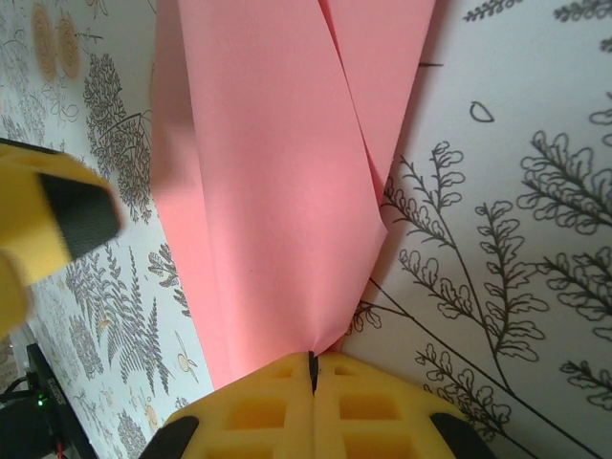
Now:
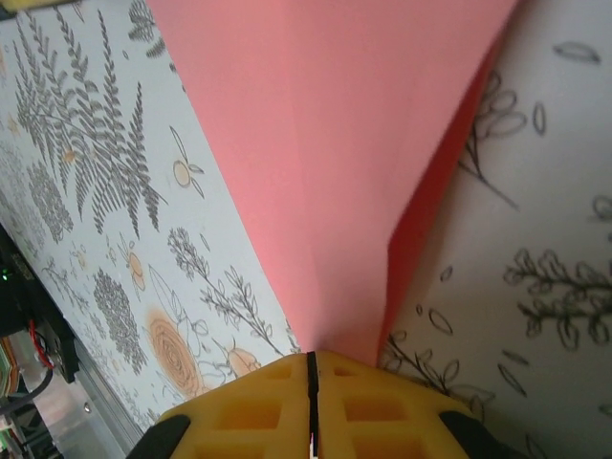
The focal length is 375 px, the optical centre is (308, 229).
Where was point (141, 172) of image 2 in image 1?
[156, 352]
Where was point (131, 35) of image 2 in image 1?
[149, 269]
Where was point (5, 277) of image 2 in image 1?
[40, 403]
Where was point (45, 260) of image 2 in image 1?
[77, 390]
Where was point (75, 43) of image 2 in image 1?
[112, 256]
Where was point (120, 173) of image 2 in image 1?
[141, 347]
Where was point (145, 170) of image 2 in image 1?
[159, 351]
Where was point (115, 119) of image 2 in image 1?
[138, 311]
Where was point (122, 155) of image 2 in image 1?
[143, 336]
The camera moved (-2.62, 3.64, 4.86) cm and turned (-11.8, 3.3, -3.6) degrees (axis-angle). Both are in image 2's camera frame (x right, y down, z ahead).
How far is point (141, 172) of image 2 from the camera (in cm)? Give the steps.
In image 1: (156, 352)
Lens distortion: small
Without the rotation = (156, 352) rotated by (11.8, -3.3, 3.6) degrees = (132, 263)
Disparity in y = 263 - 172 = 91 px
Pixels from centre = 263 - 229 = 34 px
Depth = (focal length * move down - pixels from centre * move ahead) / disparity = (375 * 3.64 - 34 * 4.86) / 91 = (1365 - 165.24) / 91 = 1199.76 / 91 = 13.2 cm
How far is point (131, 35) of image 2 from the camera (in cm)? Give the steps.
In image 1: (149, 269)
Lens distortion: small
Without the rotation = (149, 269) rotated by (11.8, -3.3, 3.6) degrees = (123, 180)
Disparity in y = 180 - 35 = 145 px
Pixels from centre = 180 - 229 = -49 px
Depth = (focal length * move down - pixels from centre * move ahead) / disparity = (375 * 3.64 - (-49) * 4.86) / 145 = (1365 - (-238.14)) / 145 = 1603.14 / 145 = 11.1 cm
